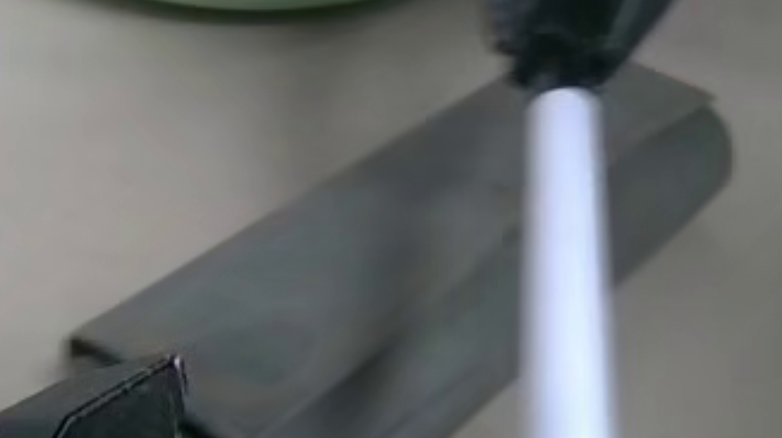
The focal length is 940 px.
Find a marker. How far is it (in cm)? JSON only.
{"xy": [567, 326], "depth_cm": 11.7}
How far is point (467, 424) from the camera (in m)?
0.180
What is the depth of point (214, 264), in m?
0.163
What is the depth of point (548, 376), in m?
0.112
